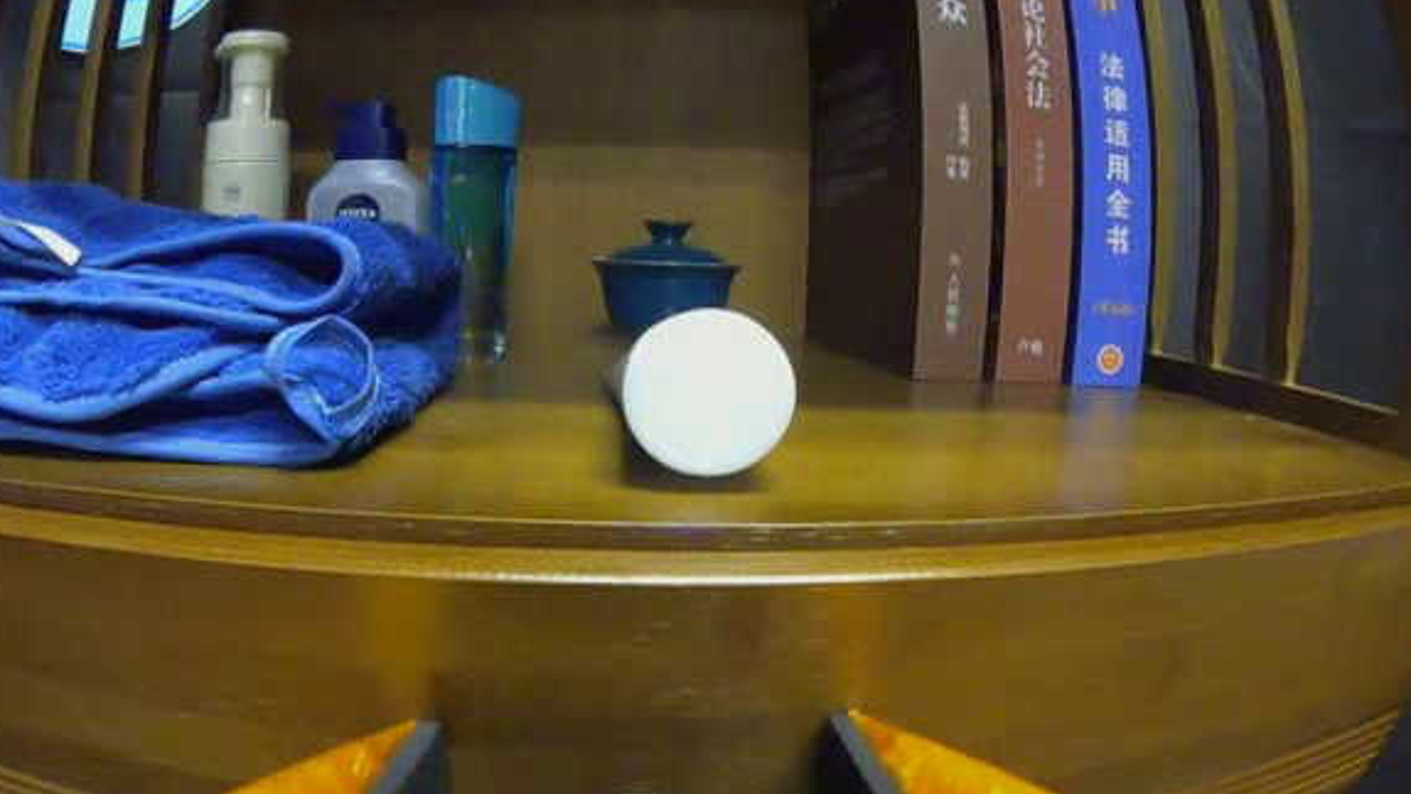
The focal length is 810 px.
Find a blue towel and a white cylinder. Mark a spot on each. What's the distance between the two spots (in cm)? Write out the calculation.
Blue towel: at (114, 325), depth ≈ 17.4 cm
White cylinder: at (704, 379), depth ≈ 16.4 cm
Gap across the image ≈ 14.7 cm
Depth gap = 17.4 − 16.4 = 1.0 cm
Distance = √(gap across the image² + depth gap²) = √(14.7² + 1.0²) = 14.7 cm
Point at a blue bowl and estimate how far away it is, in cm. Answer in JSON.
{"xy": [662, 281], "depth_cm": 37.1}
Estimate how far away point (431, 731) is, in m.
0.134
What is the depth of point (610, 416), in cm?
23.7
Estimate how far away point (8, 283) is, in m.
0.171
